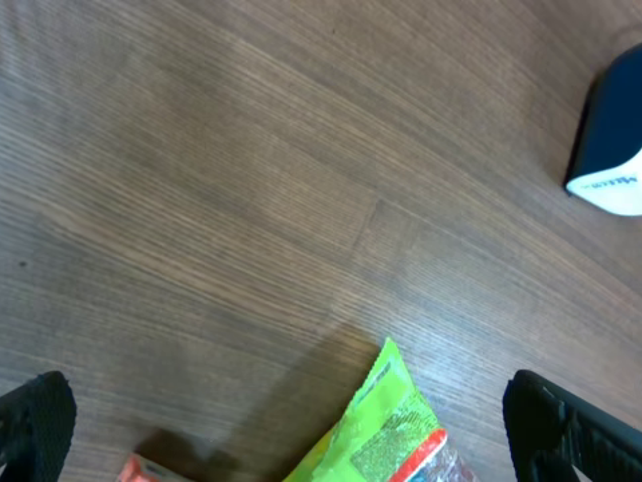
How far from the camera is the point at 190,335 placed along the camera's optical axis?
0.230 m

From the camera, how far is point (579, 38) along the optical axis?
14.25 inches

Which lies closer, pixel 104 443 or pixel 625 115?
pixel 104 443

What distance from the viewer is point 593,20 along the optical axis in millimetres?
369

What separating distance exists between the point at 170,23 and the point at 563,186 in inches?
12.38

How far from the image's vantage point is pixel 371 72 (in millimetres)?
274

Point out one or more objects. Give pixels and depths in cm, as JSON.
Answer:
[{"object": "green snack packet", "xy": [397, 429], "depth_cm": 26.7}]

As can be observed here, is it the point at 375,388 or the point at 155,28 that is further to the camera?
the point at 375,388

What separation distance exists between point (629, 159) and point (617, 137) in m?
0.023

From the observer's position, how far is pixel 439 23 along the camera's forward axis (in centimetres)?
29.7

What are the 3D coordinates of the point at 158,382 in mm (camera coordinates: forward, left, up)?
(223, 86, -75)

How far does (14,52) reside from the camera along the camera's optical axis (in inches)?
7.39

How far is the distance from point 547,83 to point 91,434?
0.389 metres

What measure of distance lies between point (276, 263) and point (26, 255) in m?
0.126

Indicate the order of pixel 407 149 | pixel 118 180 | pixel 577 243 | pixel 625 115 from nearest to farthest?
pixel 118 180, pixel 407 149, pixel 625 115, pixel 577 243

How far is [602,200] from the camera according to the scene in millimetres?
361

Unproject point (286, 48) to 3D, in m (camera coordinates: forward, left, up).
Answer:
(0.249, 0.020, 0.110)

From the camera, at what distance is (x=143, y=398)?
220 millimetres
